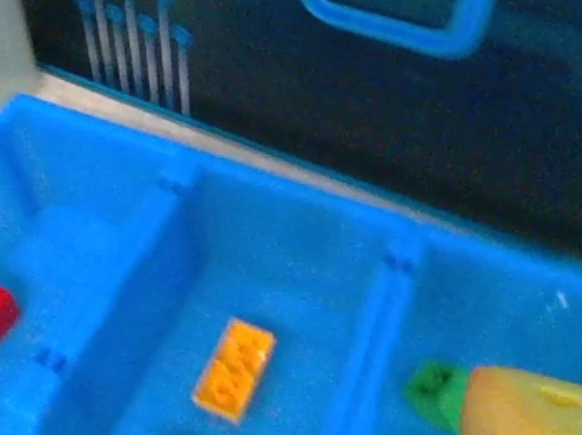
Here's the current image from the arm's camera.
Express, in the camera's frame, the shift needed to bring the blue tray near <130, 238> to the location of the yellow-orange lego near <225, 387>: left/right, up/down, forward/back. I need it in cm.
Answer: right: 5.8 centimetres / down: 10.1 centimetres / forward: 2.5 centimetres
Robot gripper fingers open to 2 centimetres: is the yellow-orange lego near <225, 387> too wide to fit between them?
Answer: yes
